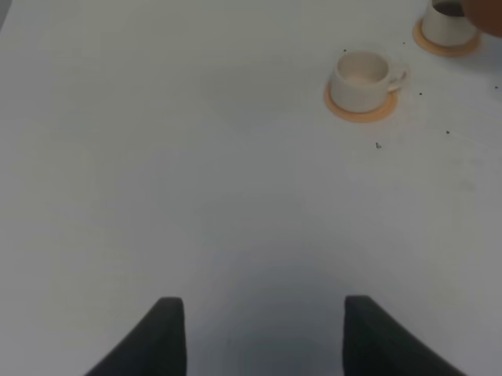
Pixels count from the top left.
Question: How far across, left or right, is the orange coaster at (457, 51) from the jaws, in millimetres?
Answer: Right: 168 mm

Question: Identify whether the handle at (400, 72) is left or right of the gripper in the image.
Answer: Right

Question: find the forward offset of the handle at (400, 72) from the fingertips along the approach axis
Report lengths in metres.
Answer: 0.275 m

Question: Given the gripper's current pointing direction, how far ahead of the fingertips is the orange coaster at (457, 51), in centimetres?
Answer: 31.4 cm

